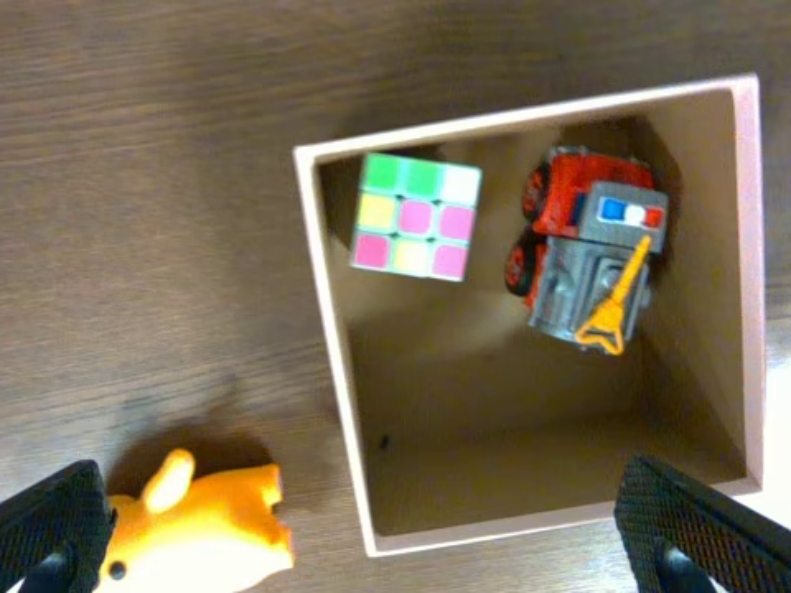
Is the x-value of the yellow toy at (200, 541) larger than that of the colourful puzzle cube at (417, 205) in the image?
no

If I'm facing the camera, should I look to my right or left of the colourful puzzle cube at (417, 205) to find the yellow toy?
right

